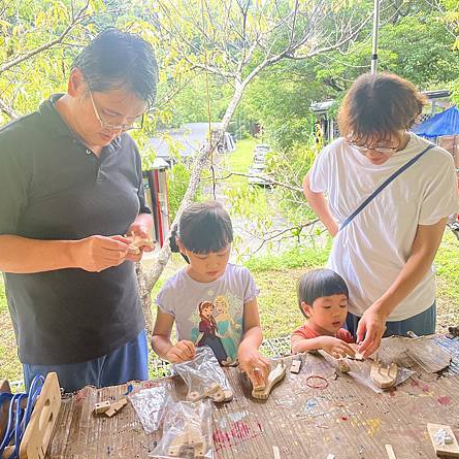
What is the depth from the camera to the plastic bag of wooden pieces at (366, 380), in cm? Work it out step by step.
Opposite edges: (348, 364), (413, 374)
Real size across the line of sight ~ 16.6 cm
Apparent size = sqrt((413 - 348)**2 + (374 - 364)**2) = 66 px
Focal length ~ 440 px
Depth = focal length * real size / apparent size = 440 * 16.6 / 66 = 110.7 cm
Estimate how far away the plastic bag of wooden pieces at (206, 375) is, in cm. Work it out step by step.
Opposite edges: (196, 348), (226, 402)
Real size across the line of sight ~ 15.6 cm
Apparent size = sqrt((226 - 196)**2 + (402 - 348)**2) = 62 px
Depth = focal length * real size / apparent size = 440 * 15.6 / 62 = 110.7 cm
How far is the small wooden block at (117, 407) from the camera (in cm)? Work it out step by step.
Opposite edges: (105, 416), (126, 398)
Real size across the line of sight ~ 6.3 cm
Apparent size = sqrt((126 - 105)**2 + (416 - 398)**2) = 28 px
Depth = focal length * real size / apparent size = 440 * 6.3 / 28 = 99.0 cm
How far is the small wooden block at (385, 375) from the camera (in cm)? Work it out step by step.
Opposite edges: (369, 375), (397, 375)
Real size across the line of sight ~ 7.0 cm
Apparent size = 397 - 369 = 28 px
Depth = focal length * real size / apparent size = 440 * 7.0 / 28 = 110.0 cm
